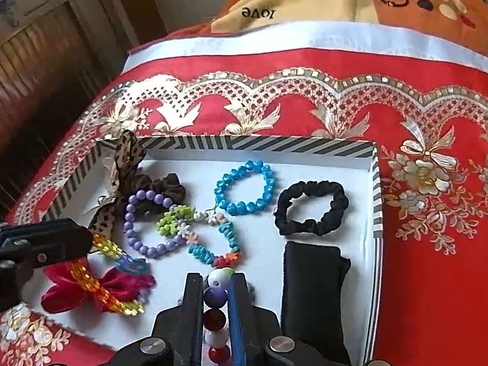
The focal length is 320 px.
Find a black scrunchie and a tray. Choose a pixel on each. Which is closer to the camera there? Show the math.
Black scrunchie: at (332, 220), depth ≈ 24.7 cm
Tray: at (201, 160), depth ≈ 35.5 cm
Compare the depths: 24.7 < 35.5
Closer: black scrunchie
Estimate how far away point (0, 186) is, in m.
0.509
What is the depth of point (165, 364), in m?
0.077
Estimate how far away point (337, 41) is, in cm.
34.7
